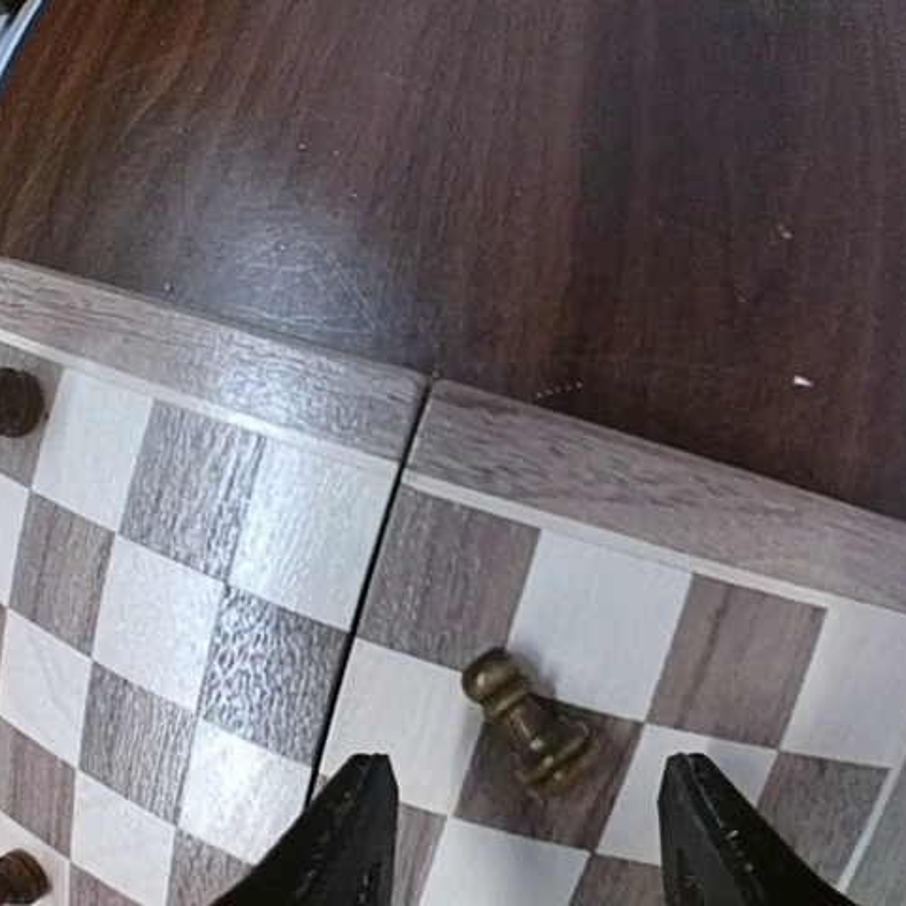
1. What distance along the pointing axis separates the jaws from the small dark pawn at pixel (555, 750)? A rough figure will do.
1 cm.
